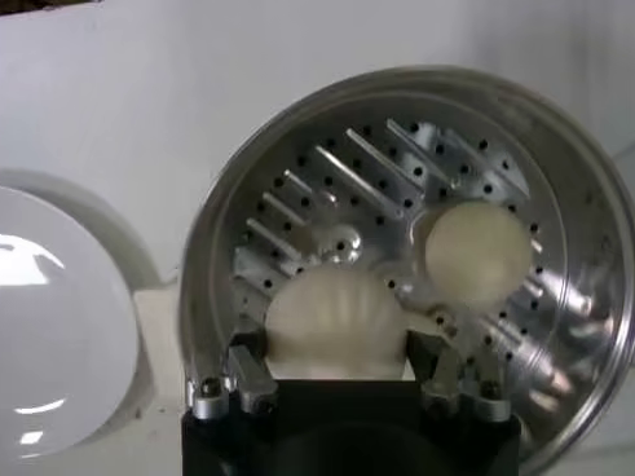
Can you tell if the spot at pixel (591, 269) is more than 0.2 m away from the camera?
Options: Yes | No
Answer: Yes
